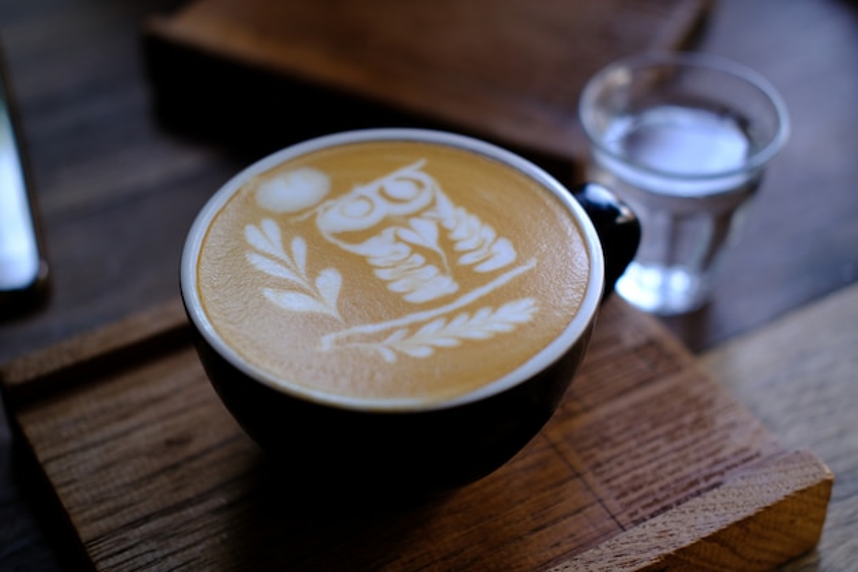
How far is the cup handle at pixel (610, 229) from the glass of water at pixel (680, 162) (inches)? Leave out the unit.
4.7
Is the cup rim at pixel (394, 403) nearer the camera than the glass of water at pixel (680, 162) is? True or false?
True.
Is the coffee cup at pixel (399, 302) set back farther from the camera than the point at (529, 89)? True or false?
False.
Determine whether the point at (141, 362) is positioned farther from the camera than the point at (407, 366). True or false?
True.
Depth of the cup handle from the viewer (inches)? Leave out the unit.
16.0
At what distance from the camera does the point at (237, 195) appear (inches)? Leave out the unit.
16.1
